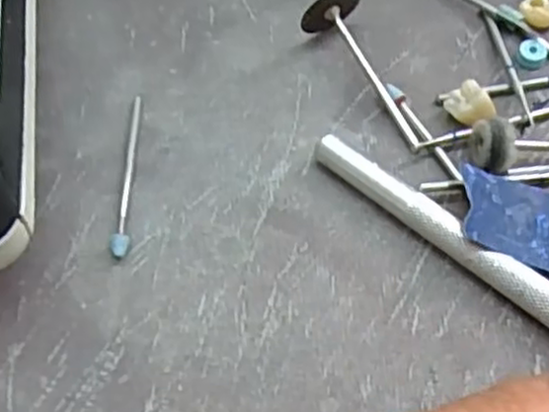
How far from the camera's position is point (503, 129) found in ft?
0.557

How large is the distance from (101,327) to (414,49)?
0.359 feet

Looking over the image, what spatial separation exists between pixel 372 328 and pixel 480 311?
24mm

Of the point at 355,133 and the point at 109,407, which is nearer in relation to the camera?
the point at 109,407

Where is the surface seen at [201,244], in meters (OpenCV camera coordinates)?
(-0.017, 0.009, 0.172)

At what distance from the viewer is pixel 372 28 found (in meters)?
0.202

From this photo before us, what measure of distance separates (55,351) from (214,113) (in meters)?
0.072

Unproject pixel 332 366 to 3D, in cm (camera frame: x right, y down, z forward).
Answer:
(1.2, 3.5, 15.8)

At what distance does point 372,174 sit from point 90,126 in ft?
0.244

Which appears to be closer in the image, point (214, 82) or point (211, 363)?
point (211, 363)

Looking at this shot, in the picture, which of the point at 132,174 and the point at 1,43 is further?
the point at 132,174

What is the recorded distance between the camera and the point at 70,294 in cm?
16.7

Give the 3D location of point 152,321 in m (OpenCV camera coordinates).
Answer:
(-0.027, 0.026, 0.163)

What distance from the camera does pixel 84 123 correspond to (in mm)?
189

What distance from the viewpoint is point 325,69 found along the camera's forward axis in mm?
196

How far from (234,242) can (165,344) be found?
0.029 metres

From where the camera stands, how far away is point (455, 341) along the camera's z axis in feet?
0.523

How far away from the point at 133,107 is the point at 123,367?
0.069 m

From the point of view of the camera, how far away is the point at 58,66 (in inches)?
7.86

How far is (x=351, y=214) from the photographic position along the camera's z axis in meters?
0.175

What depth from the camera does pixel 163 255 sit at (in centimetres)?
17.1
